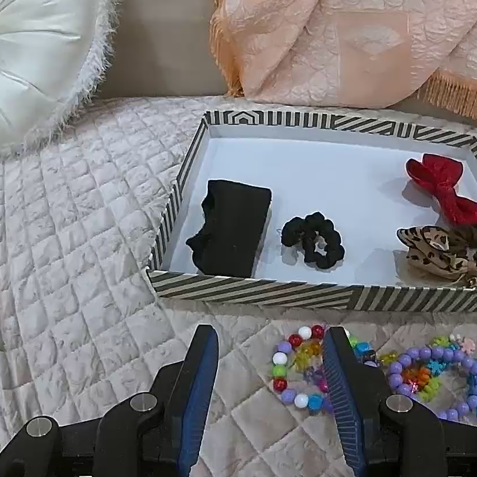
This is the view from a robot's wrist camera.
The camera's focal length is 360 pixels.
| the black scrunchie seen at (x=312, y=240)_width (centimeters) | 4 |
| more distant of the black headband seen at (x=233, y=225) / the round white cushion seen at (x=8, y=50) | round white cushion |
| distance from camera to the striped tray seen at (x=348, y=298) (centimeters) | 24 |
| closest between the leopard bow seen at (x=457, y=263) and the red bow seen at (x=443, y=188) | leopard bow |
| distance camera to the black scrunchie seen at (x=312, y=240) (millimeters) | 285 |
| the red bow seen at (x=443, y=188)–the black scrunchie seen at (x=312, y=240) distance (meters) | 0.15 |
